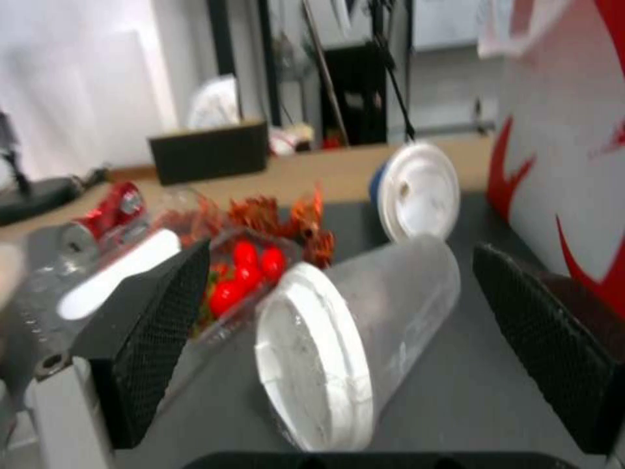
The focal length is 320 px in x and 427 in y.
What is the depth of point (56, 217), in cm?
59.5
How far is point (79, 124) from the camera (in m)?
0.744
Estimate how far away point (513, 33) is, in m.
0.227
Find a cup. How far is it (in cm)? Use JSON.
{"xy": [344, 331], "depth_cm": 15.9}
